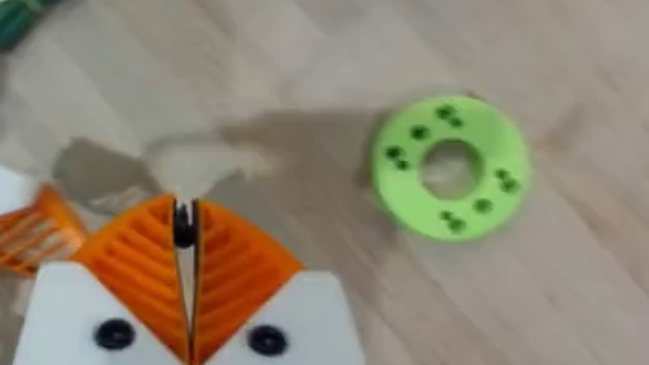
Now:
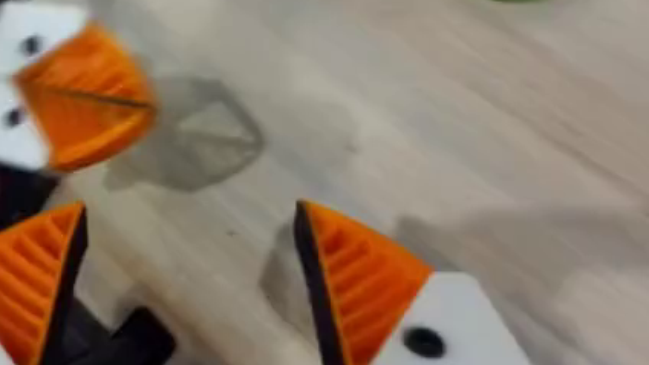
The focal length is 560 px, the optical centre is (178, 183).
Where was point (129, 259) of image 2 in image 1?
out of view
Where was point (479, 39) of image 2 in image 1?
[386, 259]
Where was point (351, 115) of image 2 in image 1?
hidden
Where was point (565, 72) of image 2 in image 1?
[448, 311]
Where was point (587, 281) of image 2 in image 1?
out of view
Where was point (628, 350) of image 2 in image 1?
out of view
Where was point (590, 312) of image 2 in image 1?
out of view
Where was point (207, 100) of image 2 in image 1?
hidden
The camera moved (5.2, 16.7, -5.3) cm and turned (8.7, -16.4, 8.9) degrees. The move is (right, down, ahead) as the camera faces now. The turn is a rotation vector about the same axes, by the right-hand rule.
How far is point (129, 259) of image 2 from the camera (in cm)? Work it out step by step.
Same point in image 1: out of view, so can't triangulate
Depth ≈ 47.1 cm
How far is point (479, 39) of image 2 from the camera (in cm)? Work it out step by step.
Same point in image 1: (386, 259)
Lens distortion: small
Without the rotation = (386, 259) rotated by (-8.7, 16.4, -8.9) degrees = (627, 315)
Disparity in y = 315 - 39 = 276 px
Pixels from centre = 315 - 183 = 132 px
Depth = (focal length × move down - pixels from centre × move ahead) / disparity = (560 × 16.7 - 132 × (-5.3)) / 276 = (9352 - (-699.6)) / 276 = 10051.6 / 276 = 36.4 cm
